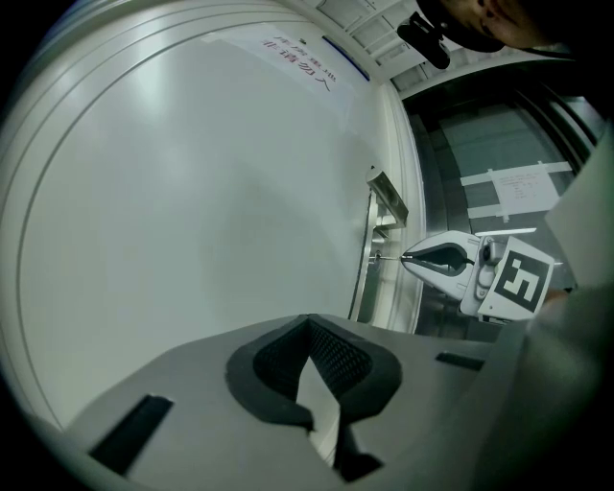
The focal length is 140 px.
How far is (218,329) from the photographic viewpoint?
110 mm

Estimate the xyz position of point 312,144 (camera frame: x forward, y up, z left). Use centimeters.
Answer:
(18.5, 14.4, -0.8)

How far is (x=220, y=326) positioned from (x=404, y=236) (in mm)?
358

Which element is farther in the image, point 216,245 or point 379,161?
point 379,161

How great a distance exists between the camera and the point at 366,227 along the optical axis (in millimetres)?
251

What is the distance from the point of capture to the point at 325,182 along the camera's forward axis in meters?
0.196

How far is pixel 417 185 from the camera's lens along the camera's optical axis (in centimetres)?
34.9

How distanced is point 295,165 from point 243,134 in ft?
0.234

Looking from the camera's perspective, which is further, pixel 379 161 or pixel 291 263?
pixel 379 161

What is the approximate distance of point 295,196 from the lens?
166 mm

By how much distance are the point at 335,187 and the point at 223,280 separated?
0.623ft

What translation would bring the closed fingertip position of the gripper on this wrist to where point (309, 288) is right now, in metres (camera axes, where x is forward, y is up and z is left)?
(0.063, -0.001, 0.005)

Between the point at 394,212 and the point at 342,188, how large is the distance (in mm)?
90

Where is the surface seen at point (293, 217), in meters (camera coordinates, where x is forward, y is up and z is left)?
(0.163, 0.031, 0.016)

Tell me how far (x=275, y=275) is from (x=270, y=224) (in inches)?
2.11

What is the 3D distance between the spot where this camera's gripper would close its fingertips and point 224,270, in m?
0.087

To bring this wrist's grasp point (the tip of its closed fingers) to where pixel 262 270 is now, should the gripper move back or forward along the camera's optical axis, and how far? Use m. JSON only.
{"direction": "forward", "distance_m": 0.030}

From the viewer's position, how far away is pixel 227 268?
12.0 cm

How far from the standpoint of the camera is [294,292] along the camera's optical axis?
0.160 m

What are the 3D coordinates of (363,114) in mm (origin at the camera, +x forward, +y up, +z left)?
(295, 347, -151)

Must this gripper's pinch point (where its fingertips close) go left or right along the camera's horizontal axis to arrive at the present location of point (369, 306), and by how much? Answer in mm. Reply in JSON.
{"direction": "right", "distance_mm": 106}

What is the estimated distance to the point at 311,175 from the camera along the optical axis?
0.181 m

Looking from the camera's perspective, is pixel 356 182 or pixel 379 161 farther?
pixel 379 161

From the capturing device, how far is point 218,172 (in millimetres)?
115

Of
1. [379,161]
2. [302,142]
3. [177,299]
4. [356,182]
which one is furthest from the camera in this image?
[379,161]

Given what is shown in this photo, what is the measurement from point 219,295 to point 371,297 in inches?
9.38

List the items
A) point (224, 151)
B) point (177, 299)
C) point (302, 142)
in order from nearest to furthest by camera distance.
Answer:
1. point (177, 299)
2. point (224, 151)
3. point (302, 142)
